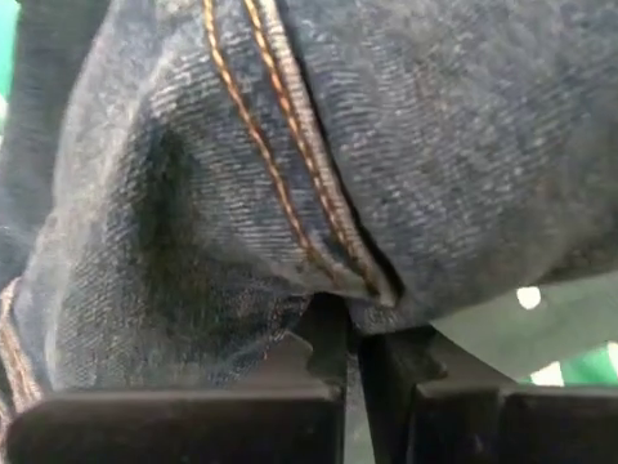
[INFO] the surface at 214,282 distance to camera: 0.09 metres
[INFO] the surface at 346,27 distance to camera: 0.07 metres
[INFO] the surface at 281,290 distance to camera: 0.09 metres
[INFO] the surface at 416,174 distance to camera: 0.07 metres
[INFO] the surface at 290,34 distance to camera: 0.06 metres
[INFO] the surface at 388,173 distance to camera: 0.07 metres
